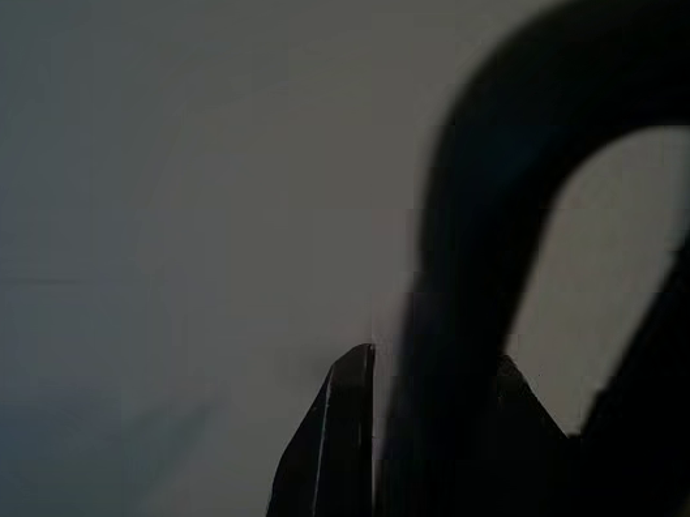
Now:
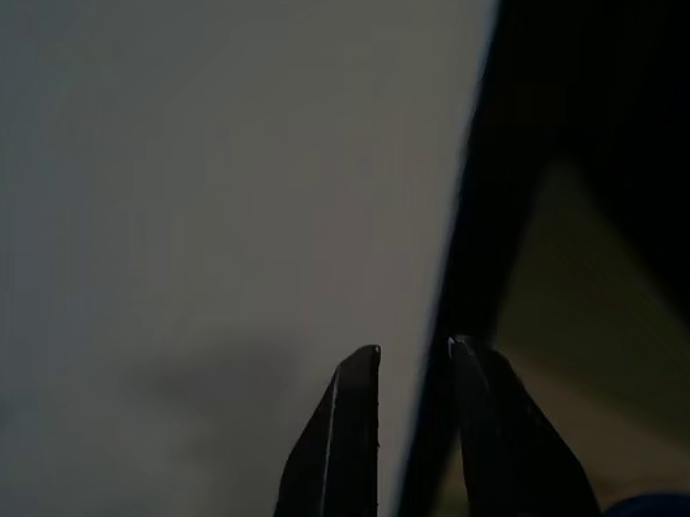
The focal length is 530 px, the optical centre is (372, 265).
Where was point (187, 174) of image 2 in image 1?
[360, 146]
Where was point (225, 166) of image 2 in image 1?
[397, 129]
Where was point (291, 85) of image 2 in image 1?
[459, 19]
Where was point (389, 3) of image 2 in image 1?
out of view
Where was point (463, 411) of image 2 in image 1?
on the gripper
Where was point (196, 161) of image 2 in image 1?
[367, 130]
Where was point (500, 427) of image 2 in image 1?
on the gripper
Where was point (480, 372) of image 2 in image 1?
on the gripper
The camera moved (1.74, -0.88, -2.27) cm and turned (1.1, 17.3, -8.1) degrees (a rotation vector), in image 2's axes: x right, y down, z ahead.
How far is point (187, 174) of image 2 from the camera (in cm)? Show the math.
Match in image 1: (360, 146)
Lens distortion: small
With the camera's turn undone = (360, 146) rotated by (-1.1, -17.3, 8.1) degrees = (212, 139)
Disparity in y = 139 - 174 = -35 px
Pixels from centre = 139 - 265 = -126 px
Depth = (focal length * move down - pixels from centre * move ahead) / disparity = (530 * (-0.88) - (-126) * (-2.27)) / (-35) = (-466.4 - 286.02) / (-35) = -752.42 / (-35) = 21.5 cm
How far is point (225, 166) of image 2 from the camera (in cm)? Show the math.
Match in image 1: (397, 129)
Lens distortion: small
With the camera's turn undone = (397, 129) rotated by (-1.1, -17.3, 8.1) degrees = (254, 130)
Disparity in y = 130 - 166 = -36 px
Pixels from centre = 130 - 265 = -135 px
Depth = (focal length * move down - pixels from centre * move ahead) / disparity = (530 * (-0.88) - (-135) * (-2.27)) / (-36) = (-466.4 - 306.45) / (-36) = -772.85 / (-36) = 21.5 cm
